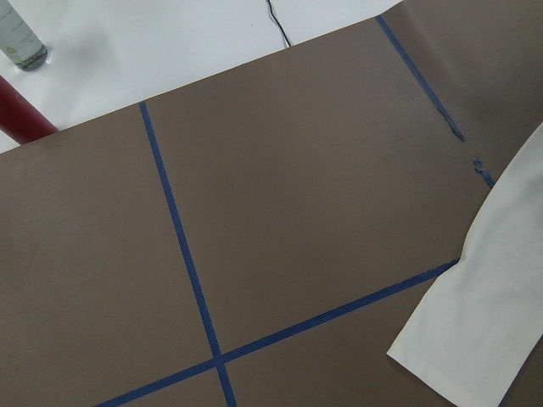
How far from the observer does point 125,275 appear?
20.04 inches

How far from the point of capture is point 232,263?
50.3cm

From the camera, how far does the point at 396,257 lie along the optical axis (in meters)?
0.49

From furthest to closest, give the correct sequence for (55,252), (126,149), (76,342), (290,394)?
(126,149), (55,252), (76,342), (290,394)

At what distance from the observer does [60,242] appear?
1.753ft

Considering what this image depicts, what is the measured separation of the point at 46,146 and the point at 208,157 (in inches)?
10.00

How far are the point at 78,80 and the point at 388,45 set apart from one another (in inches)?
23.11

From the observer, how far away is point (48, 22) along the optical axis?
0.85 metres

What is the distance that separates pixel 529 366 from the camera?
1.409ft

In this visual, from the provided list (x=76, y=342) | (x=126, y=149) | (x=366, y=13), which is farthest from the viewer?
(x=366, y=13)

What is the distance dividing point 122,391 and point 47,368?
0.331ft

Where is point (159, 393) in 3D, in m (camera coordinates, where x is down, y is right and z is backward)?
(0.215, -0.129, -0.452)

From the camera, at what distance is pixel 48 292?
0.51 meters

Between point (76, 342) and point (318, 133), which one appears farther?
point (318, 133)

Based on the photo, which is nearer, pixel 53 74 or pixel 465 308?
pixel 465 308

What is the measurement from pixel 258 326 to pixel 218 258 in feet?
0.33

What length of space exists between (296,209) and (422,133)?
0.683 ft

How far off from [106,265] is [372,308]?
341 mm

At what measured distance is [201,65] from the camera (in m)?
0.76

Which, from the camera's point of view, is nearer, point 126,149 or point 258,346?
point 258,346

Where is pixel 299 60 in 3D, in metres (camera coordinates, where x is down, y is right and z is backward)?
(-0.227, 0.042, -0.616)

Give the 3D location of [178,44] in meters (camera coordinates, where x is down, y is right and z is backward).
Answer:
(-0.323, -0.187, -0.790)

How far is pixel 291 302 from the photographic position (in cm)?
47.8
